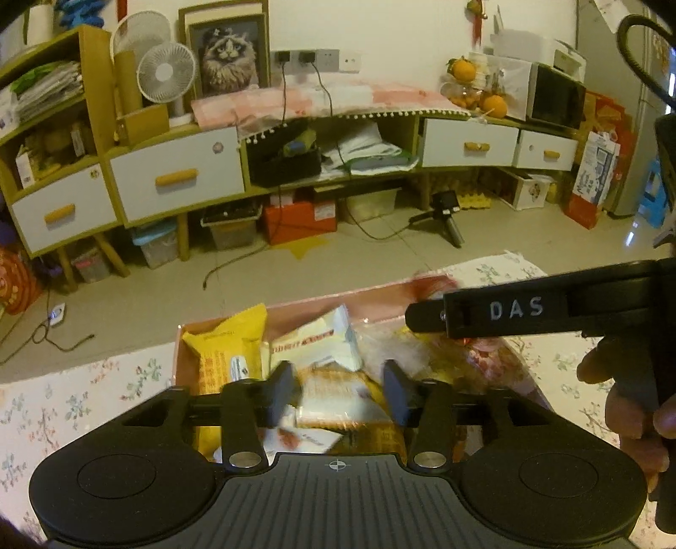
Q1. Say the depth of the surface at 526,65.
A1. approx. 81 cm

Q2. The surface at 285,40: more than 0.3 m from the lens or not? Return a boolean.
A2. true

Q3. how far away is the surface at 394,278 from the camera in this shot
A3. approx. 86 cm

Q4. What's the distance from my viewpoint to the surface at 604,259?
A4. approx. 99 cm

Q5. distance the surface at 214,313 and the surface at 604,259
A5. approx. 147 cm

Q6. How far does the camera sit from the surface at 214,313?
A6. approx. 76 cm

